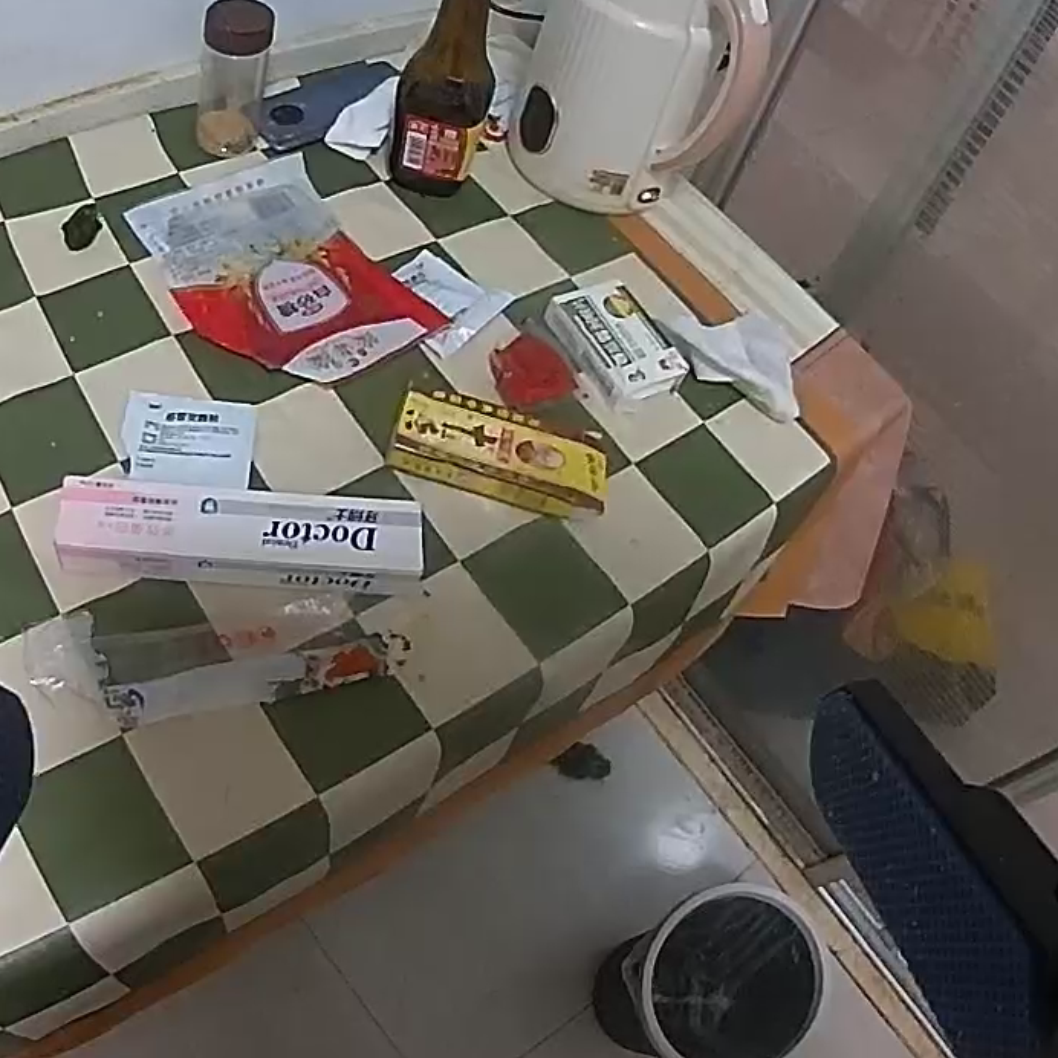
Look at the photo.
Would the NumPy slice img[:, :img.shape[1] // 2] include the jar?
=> yes
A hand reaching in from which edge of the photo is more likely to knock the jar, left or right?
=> left
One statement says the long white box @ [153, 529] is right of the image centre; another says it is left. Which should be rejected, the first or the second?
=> the first
